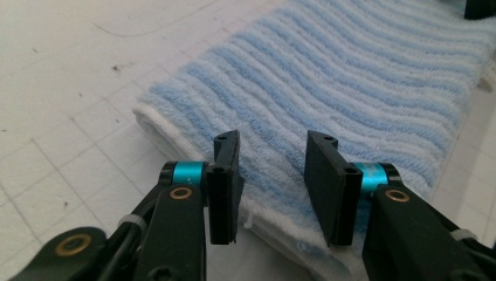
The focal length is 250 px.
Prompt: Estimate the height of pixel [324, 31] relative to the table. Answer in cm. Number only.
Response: 1.7

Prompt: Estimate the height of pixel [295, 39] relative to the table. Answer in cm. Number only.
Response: 1.7

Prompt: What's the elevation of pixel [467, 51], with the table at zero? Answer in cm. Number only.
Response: 2.0

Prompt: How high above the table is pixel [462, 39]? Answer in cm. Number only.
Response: 1.8

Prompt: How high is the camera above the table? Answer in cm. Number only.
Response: 11.2

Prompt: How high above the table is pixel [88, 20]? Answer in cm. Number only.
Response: 0.0

